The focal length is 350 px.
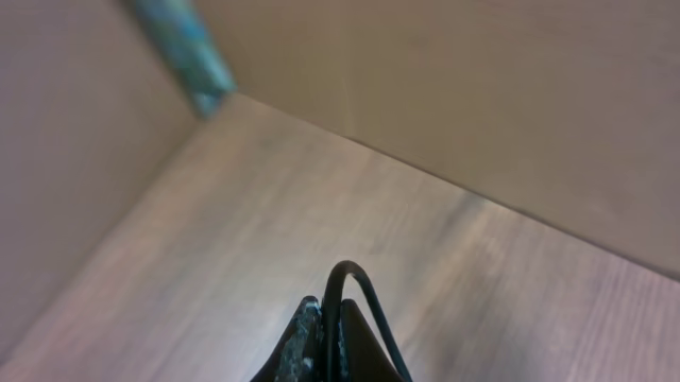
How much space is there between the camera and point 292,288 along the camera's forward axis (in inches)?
15.63

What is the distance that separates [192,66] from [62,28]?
0.16 m

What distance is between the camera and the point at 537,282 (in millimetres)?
368

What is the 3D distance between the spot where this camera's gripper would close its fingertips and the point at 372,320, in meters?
0.30

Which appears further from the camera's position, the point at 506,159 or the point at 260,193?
the point at 260,193

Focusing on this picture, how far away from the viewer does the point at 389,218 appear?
41.9cm

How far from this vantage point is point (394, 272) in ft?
1.28

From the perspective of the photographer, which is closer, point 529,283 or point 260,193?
point 529,283

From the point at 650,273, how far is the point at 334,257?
0.34m

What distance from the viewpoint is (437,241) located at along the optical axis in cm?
40.0

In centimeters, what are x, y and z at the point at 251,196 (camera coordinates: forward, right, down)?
(45.6, -11.3, 1.0)

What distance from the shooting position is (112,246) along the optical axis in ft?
1.47

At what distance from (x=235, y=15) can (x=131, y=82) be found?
0.466 ft

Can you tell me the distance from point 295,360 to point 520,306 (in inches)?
14.62

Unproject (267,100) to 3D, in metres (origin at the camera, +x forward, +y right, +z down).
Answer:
(0.499, -0.101, -0.129)

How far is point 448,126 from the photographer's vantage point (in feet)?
1.13

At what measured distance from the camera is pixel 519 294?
1.198 feet

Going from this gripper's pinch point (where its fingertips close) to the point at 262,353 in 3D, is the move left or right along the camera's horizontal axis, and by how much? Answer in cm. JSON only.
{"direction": "left", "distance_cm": 8.0}

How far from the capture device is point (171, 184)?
0.48m

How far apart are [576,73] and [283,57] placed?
27.7 cm

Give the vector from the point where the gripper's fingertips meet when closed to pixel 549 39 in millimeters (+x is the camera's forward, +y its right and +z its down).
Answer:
(122, 135, -130)

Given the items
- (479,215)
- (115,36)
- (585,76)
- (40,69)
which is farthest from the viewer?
(479,215)

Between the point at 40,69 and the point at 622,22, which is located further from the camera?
the point at 40,69

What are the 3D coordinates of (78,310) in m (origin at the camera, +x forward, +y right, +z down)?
(0.416, -0.316, 0.148)

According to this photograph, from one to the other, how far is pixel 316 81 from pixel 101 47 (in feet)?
0.71

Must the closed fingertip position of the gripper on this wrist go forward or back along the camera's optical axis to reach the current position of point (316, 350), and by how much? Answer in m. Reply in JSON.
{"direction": "back", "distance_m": 0.029}

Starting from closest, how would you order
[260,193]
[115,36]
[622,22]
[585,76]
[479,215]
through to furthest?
[622,22] → [585,76] → [115,36] → [479,215] → [260,193]
